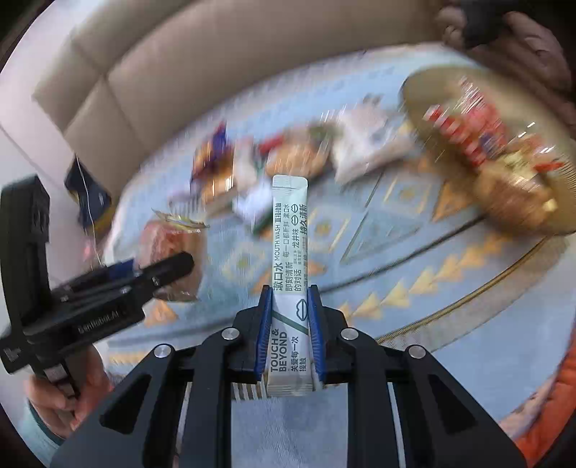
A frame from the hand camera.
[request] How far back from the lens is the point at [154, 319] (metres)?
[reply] 0.248 metres.
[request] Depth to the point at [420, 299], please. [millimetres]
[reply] 150 millimetres.
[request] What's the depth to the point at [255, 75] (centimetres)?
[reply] 42.2 centimetres.
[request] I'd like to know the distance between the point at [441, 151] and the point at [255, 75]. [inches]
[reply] 18.2 inches.
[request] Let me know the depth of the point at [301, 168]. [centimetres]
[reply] 22.7 centimetres.
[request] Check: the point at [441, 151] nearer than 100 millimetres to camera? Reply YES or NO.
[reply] NO.
